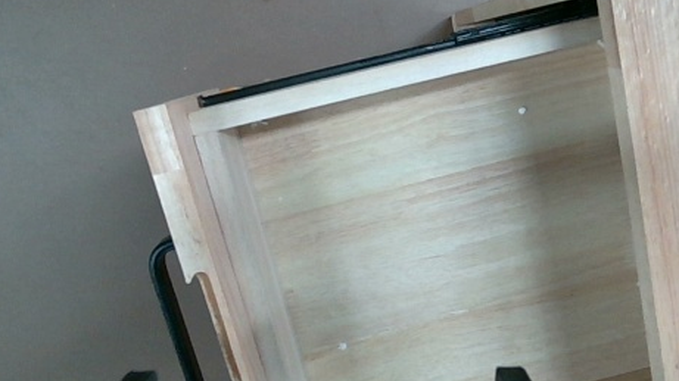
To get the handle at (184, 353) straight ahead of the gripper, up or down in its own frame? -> down
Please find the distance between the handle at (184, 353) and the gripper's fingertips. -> about 8.8 inches
